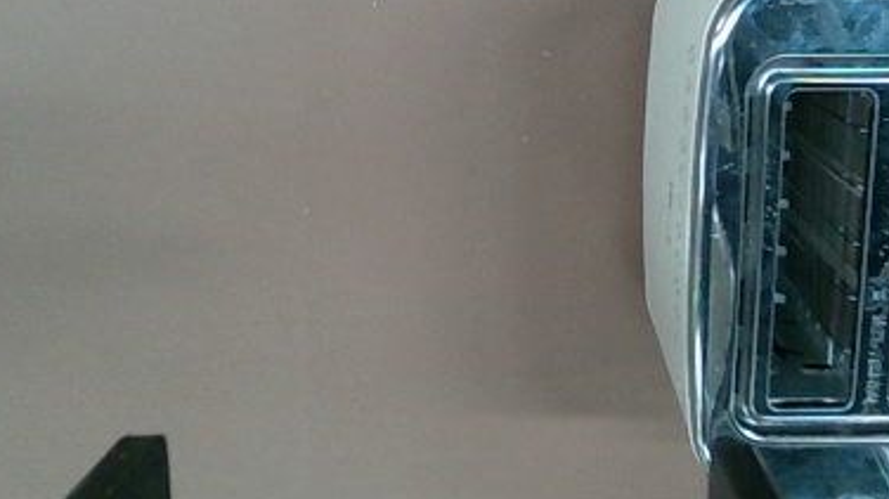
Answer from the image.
### Determine the displacement, expressed in the gripper frame, that brings the fingertips to the toaster at 854,197. No need to be exact.
158 mm right, then 6 mm up, then 219 mm forward

